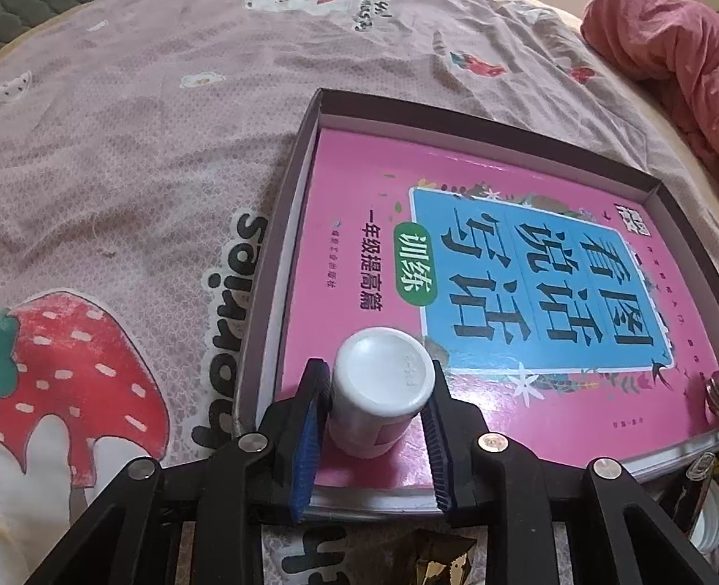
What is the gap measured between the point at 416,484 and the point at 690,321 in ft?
0.772

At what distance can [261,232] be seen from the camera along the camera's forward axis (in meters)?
0.182

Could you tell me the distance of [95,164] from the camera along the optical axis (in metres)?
0.173

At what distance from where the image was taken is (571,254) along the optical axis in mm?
208

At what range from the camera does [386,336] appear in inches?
3.92

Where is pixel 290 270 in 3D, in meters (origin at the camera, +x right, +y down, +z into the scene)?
(-0.031, -0.009, 0.165)

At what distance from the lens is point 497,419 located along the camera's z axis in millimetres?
143

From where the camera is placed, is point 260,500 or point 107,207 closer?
point 260,500

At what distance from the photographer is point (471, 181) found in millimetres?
229

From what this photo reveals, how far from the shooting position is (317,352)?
146 millimetres

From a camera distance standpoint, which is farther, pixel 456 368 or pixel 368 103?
pixel 368 103

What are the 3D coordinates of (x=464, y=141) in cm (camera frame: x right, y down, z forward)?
(7.2, -10.4, 24.1)

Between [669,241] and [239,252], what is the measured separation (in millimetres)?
324

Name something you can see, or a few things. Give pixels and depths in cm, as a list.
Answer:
- pink book [506, 281]: 18.6 cm
- bed [96, 195]: 16.4 cm
- small white bottle [376, 392]: 9.0 cm

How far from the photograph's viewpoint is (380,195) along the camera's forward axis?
0.676 ft

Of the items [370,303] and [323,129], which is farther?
[323,129]

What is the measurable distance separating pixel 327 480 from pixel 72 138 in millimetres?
250

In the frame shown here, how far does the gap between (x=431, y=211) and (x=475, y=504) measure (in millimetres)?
168
